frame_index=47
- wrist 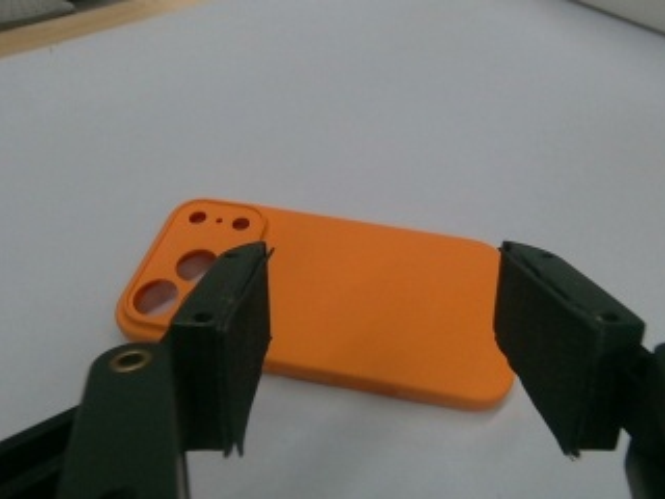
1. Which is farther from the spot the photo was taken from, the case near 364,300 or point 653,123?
point 653,123
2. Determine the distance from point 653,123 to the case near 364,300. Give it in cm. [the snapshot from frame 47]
23.4
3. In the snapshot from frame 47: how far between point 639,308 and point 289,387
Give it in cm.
15.0
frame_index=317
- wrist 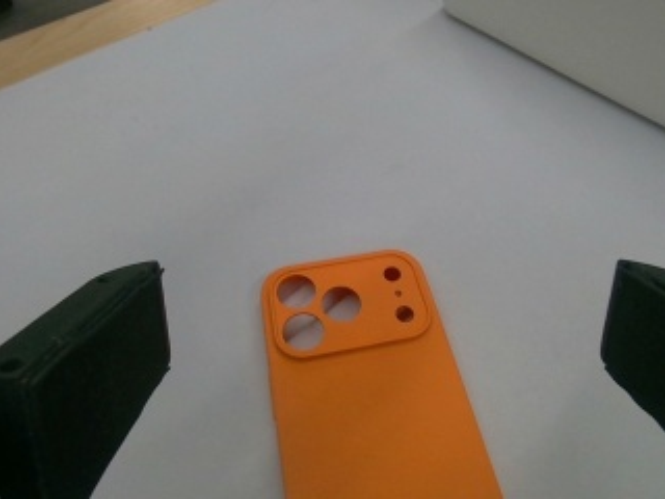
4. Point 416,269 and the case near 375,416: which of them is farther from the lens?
point 416,269
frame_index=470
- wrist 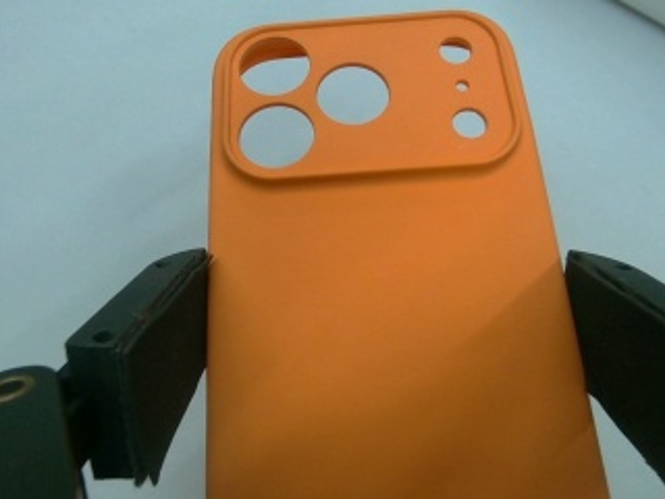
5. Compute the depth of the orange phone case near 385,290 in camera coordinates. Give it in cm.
8.4
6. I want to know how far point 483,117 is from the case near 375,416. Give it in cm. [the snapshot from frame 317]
19.8
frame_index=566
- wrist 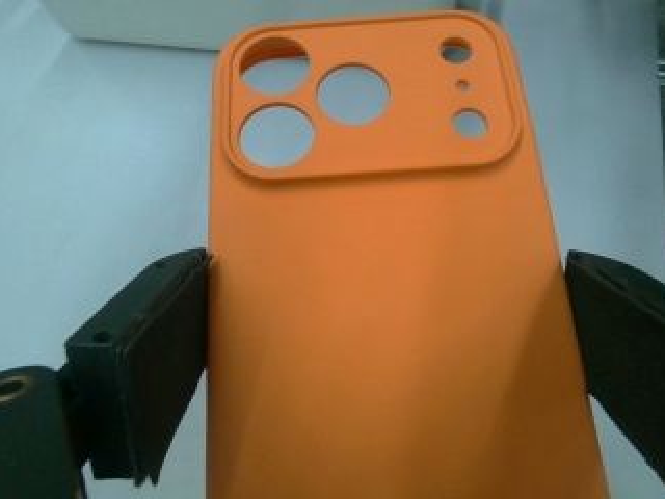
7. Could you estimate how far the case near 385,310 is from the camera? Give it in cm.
8.4
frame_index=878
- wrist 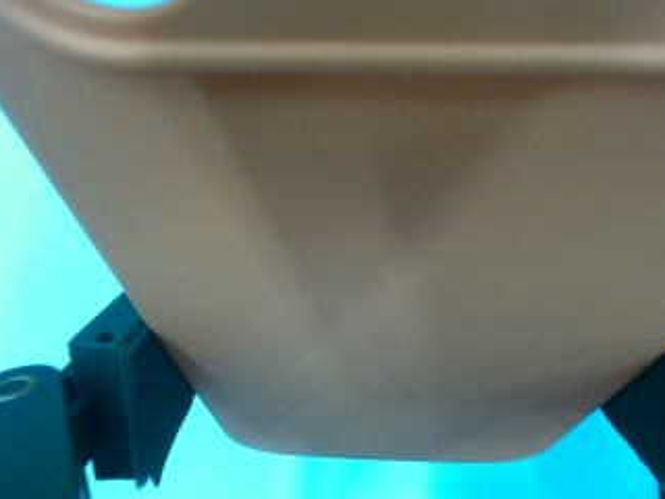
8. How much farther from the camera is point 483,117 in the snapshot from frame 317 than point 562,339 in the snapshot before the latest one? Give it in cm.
19.9
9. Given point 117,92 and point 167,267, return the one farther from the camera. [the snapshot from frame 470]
point 117,92
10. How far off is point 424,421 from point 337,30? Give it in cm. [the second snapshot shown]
28.1
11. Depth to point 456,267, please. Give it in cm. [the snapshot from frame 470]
8.5
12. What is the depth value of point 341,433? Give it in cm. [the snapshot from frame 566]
7.7
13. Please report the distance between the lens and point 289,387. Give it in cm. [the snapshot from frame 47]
16.5
